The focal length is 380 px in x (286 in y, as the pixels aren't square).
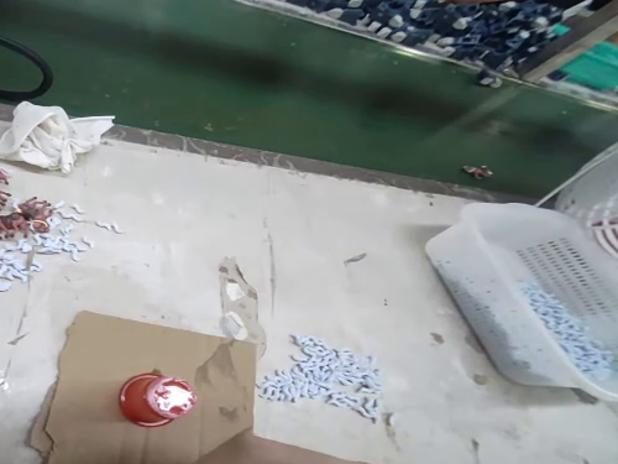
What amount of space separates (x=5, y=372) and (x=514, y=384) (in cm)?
40.9

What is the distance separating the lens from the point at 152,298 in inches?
9.61

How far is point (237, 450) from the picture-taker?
128mm

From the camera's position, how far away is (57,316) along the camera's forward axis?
192 millimetres

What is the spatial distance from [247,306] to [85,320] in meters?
0.123

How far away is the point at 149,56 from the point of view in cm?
43.8

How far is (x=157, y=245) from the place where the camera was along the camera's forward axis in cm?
27.5

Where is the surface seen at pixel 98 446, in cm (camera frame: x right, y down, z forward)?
(-9.5, 14.6, 15.9)

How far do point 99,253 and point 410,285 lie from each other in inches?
11.31

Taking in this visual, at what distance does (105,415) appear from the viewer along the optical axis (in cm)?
17.1

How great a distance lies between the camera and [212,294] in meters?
0.278

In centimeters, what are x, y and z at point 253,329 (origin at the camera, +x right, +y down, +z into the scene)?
(-3.2, 9.0, 28.1)

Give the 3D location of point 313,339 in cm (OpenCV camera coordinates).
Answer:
(0.7, 10.2, 30.4)

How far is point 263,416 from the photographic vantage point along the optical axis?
0.241 m

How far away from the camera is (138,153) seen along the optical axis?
0.323 meters
